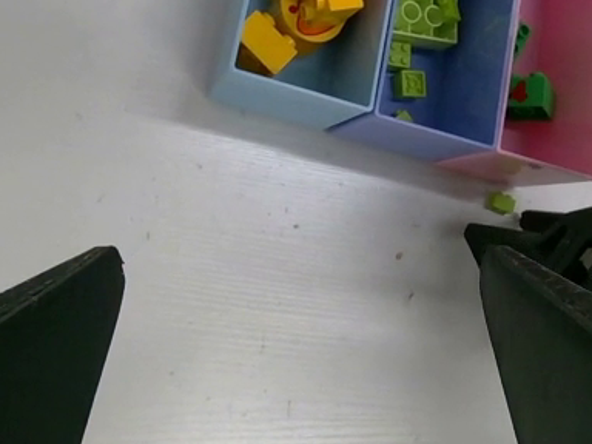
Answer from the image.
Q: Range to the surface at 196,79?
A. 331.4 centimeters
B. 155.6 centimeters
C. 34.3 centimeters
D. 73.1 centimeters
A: C
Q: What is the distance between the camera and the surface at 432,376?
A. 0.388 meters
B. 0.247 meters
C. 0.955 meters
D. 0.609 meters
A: A
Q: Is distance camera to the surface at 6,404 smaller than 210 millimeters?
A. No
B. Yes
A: B
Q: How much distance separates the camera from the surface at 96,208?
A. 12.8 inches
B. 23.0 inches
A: A
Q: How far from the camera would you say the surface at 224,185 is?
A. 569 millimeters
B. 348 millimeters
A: B
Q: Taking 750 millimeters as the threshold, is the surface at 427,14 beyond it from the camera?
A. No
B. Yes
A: A
